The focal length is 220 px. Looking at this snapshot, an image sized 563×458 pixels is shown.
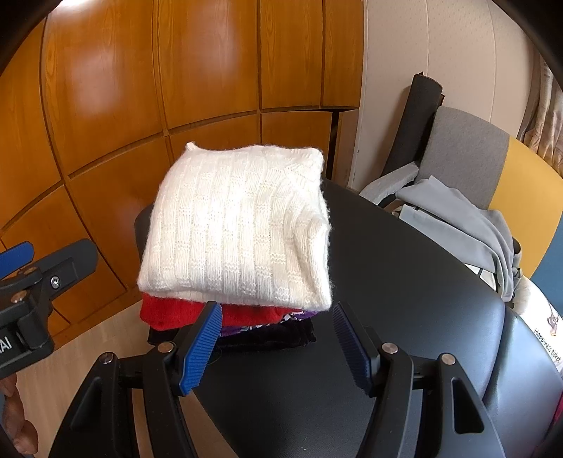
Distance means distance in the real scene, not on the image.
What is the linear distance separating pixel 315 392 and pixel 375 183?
66.0 cm

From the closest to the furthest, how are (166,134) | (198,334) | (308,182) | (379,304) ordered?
(198,334), (308,182), (379,304), (166,134)

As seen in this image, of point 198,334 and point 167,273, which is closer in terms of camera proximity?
point 198,334

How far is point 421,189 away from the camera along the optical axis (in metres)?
0.677

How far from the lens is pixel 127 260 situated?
0.795 meters

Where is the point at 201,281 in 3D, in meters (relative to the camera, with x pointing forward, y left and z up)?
(0.207, 0.076, -0.037)

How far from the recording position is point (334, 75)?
2.930ft

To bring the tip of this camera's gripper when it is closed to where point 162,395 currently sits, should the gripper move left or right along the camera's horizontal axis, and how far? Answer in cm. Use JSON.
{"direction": "left", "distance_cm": 3.8}

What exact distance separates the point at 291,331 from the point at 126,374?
245 millimetres

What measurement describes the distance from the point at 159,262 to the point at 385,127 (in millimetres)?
1467

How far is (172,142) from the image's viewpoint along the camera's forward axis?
2.198 ft

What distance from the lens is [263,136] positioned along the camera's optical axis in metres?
0.890

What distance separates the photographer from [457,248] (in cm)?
52.4

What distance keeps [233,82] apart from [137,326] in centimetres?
118.1

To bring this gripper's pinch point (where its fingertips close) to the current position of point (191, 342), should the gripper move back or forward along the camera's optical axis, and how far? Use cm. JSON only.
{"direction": "back", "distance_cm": 5.1}

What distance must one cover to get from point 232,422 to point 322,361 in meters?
0.147

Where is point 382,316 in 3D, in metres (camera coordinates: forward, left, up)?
(0.309, -0.171, -0.118)

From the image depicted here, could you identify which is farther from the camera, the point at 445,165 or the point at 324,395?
the point at 445,165

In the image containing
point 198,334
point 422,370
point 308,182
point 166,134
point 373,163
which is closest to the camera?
point 422,370

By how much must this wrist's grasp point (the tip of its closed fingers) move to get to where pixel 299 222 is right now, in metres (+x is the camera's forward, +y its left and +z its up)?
(0.096, -0.022, 0.059)

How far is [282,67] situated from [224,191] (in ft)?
2.851

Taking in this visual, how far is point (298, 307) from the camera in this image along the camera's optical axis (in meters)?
0.205

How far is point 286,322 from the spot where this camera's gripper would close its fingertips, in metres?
0.174

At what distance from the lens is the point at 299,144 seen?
101.9 cm

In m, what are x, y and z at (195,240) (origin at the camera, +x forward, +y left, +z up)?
(0.220, 0.087, 0.005)

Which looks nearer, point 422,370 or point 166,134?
point 422,370

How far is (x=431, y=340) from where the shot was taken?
26.6 cm
